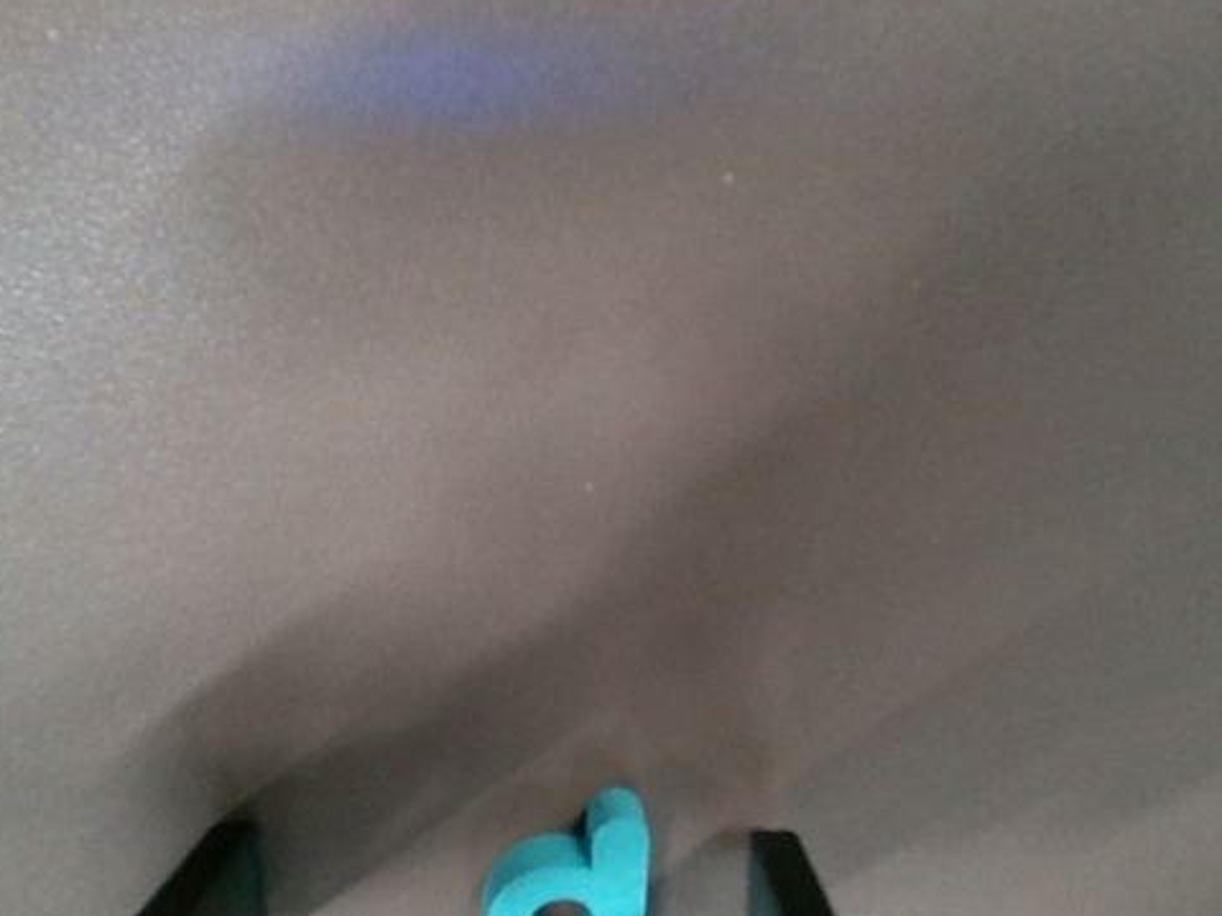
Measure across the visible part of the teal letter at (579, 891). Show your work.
Physical size ≈ 2.4 cm
Opposite edges: (485, 891), (646, 891)
Size in the image = 646 - 485 = 161 px
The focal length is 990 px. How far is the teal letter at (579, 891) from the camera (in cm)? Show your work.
Distance = focal length * physical size / size in the image = 990 * 2.4 / 161 = 14.8 cm
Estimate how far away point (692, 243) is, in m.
0.126
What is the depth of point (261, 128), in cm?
11.8
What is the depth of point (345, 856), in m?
0.150
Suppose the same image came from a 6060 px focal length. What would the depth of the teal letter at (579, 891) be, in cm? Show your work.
Distance = focal length * physical size / size in the image = 6060 * 2.4 / 161 = 90.3 cm
